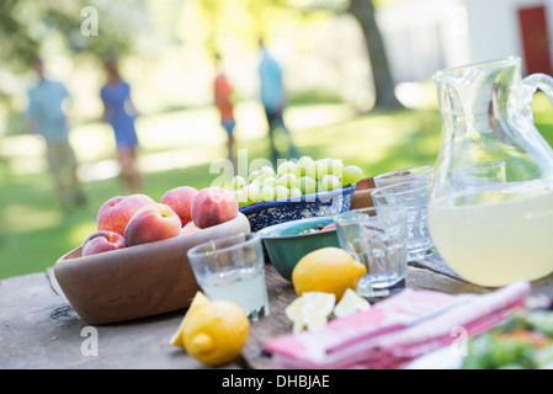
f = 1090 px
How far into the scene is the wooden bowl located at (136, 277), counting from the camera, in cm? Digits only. 133.3
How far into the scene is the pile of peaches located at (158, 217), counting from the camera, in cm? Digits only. 134.2
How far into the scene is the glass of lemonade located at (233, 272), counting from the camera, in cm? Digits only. 122.4
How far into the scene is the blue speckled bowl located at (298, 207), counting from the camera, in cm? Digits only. 150.7
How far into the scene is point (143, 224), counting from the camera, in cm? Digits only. 133.8
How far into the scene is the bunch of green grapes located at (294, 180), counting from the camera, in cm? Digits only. 153.2
